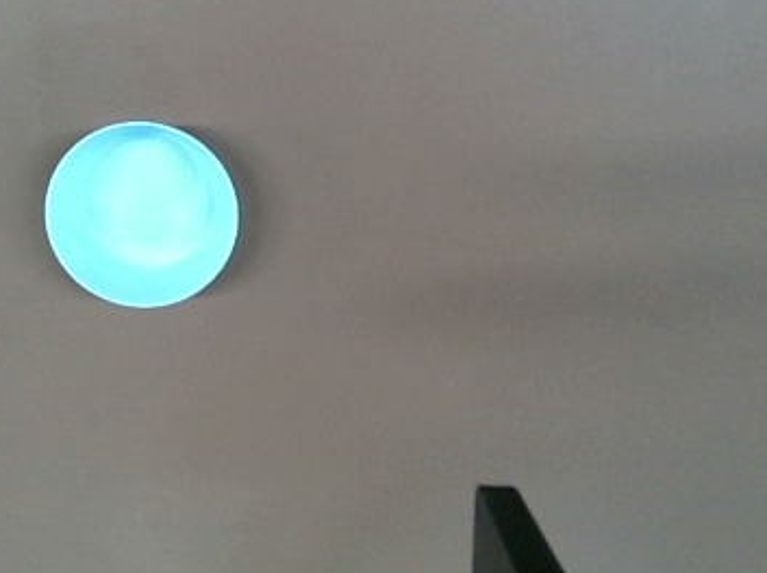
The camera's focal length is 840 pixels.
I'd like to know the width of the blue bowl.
~4.9 inches
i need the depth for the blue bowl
~22.2 inches
